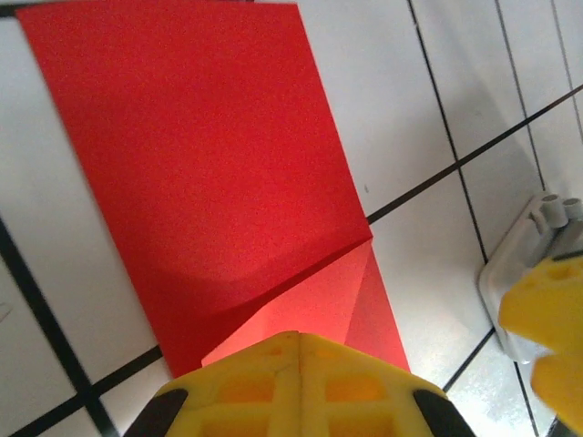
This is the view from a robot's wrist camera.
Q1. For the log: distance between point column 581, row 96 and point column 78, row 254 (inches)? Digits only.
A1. 16.1

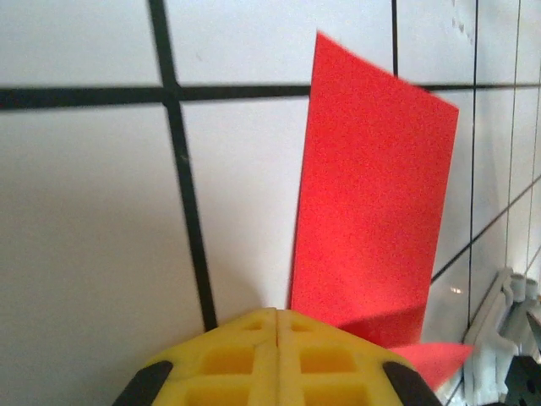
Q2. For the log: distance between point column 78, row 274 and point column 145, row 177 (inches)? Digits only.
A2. 0.9

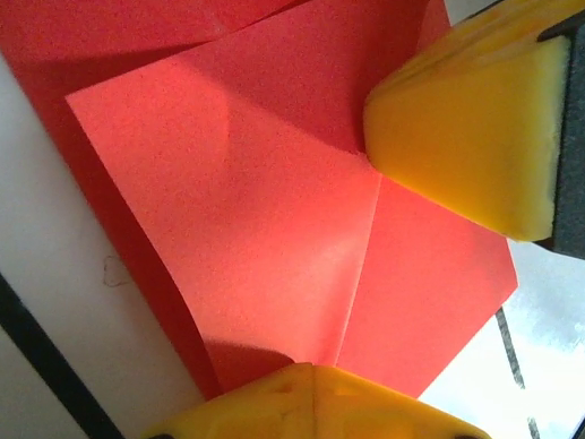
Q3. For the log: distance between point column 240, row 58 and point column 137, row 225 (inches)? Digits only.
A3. 1.3

